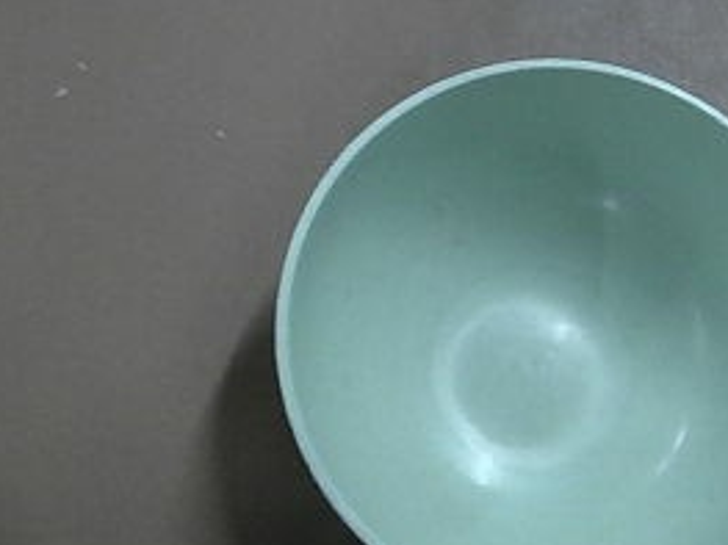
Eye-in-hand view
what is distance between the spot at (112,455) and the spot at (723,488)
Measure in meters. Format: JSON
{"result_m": 0.16}
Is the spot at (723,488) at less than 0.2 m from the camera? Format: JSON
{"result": false}
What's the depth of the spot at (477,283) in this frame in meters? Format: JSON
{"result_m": 0.34}
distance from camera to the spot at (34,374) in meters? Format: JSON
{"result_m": 0.34}
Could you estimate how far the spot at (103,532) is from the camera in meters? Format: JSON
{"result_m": 0.33}
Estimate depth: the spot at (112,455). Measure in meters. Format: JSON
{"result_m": 0.34}
